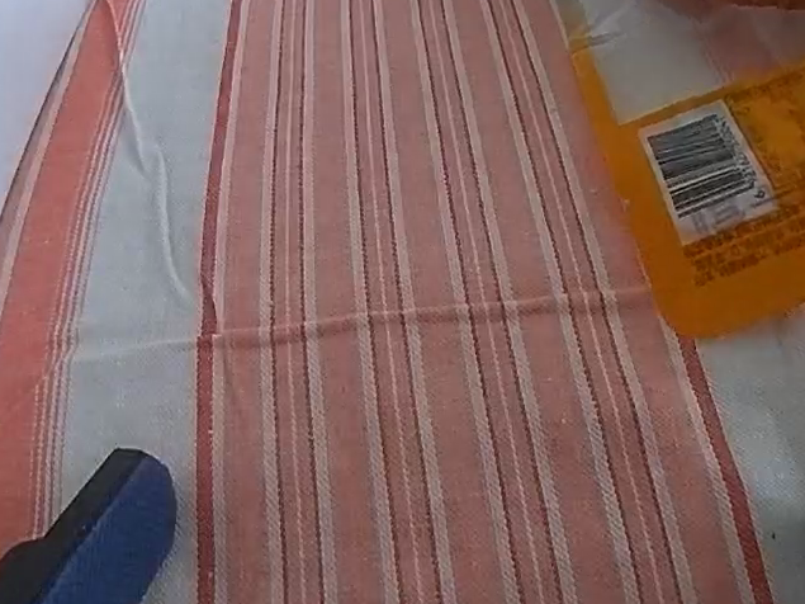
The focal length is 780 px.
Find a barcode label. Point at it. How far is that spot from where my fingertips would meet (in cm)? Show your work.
Where the fingertips would meet: at (501, 430), depth ≈ 13.1 cm
Barcode label: at (705, 166), depth ≈ 14.0 cm
Ahead = object depth - fingertip depth = 14.0 - 13.1 = 0.9 cm
Right of the fingertips ≈ 3.7 cm
Down from the fingertips ≈ -4.6 cm
Straight-line distance = √(ahead² + right² + down²) = √(0.9² + 3.7² + (-4.6)²) = 6.0 cm
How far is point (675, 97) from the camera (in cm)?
16.4
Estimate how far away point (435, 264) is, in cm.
13.8
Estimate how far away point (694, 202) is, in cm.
13.8
